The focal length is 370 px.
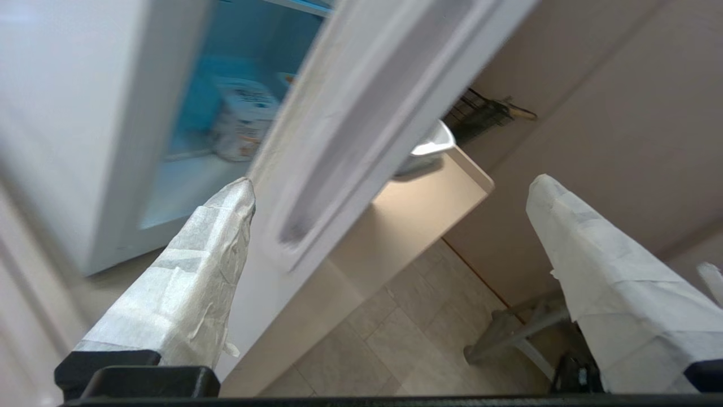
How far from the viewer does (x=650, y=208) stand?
1.70m

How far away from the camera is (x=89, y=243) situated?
0.24 meters

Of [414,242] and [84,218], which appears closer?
[84,218]

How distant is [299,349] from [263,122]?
0.23 meters

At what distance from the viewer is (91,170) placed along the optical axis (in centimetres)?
21.1

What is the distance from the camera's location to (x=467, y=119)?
1807 mm

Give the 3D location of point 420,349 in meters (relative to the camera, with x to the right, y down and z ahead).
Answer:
(0.262, 0.644, 1.676)

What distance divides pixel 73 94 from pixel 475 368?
197.2 centimetres

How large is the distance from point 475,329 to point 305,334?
1.85 metres

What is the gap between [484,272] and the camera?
2222mm

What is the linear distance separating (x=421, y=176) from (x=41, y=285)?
0.62 m

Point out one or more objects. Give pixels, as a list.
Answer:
- long recessed handle [362,129]

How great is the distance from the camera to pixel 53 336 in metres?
0.23

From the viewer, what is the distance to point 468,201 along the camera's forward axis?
80.1 cm

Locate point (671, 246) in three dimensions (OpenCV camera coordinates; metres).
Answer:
(1.435, 0.186, 1.715)

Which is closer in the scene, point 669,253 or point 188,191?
point 188,191

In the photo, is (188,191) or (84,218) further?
(188,191)

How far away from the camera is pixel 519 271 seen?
2110 millimetres
